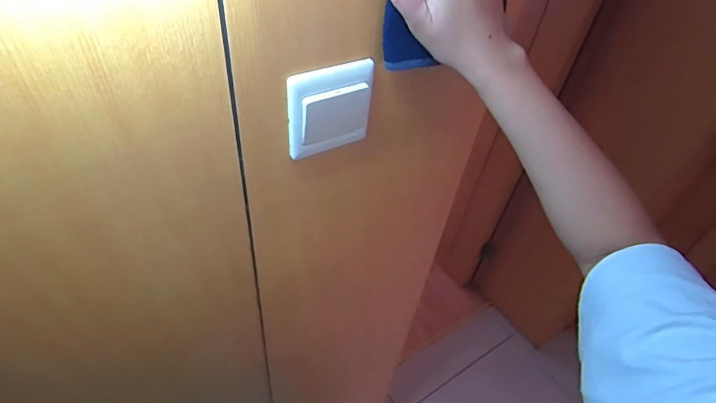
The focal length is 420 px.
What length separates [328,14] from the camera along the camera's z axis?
34.2 centimetres

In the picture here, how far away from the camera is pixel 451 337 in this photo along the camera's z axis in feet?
5.20

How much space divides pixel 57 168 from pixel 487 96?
0.34 metres

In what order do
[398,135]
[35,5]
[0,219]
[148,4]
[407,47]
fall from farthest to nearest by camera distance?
[398,135] > [407,47] > [0,219] > [148,4] > [35,5]

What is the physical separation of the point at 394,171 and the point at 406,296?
31.2cm

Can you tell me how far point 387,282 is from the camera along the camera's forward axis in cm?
71.3

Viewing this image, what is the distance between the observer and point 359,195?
541 mm

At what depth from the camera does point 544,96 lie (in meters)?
0.38

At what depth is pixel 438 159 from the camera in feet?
1.90

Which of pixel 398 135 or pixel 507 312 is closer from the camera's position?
pixel 398 135

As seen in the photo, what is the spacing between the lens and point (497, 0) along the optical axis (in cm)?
36.5

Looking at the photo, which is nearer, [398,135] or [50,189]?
[50,189]

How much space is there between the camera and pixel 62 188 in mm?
304

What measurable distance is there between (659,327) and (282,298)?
41.6 centimetres

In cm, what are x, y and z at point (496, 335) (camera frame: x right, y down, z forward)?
(52.4, 50.7, 159.6)

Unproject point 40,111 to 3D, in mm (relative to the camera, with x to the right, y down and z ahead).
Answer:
(-201, -57, 267)

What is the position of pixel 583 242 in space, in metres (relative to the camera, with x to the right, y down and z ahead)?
(0.219, 0.040, 0.410)

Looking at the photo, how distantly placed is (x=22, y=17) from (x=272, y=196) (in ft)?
0.82

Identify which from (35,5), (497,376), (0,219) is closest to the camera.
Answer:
(35,5)

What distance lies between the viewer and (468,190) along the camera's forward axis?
160.7 centimetres

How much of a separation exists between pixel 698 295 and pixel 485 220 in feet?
4.38

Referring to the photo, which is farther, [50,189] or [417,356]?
[417,356]

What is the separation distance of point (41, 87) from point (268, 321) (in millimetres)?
411
